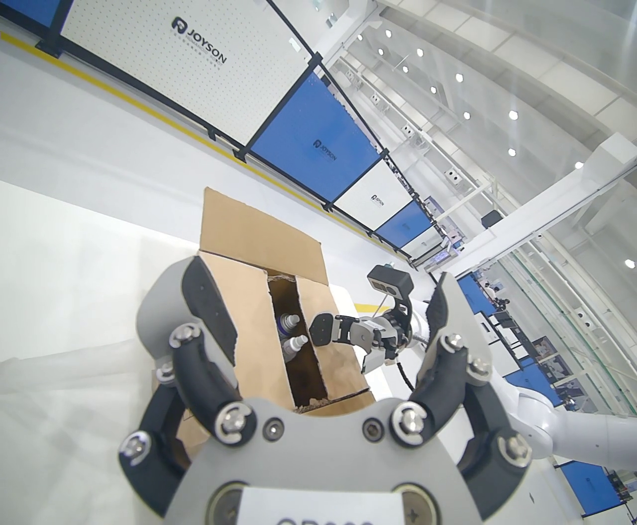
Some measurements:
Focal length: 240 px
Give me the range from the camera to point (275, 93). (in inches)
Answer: About 80.4 inches.
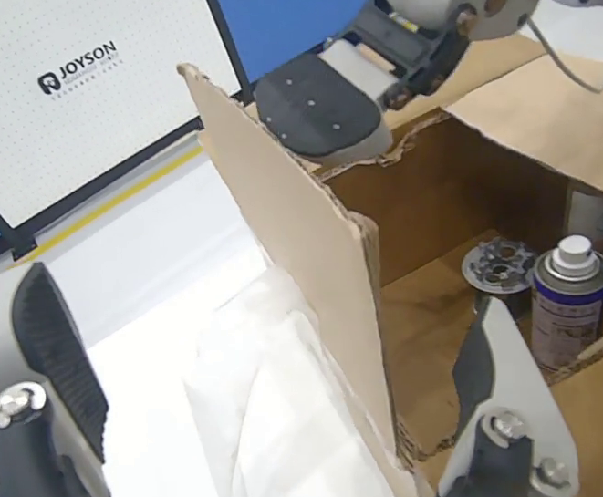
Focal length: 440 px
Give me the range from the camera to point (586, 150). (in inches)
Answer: About 11.4 inches.
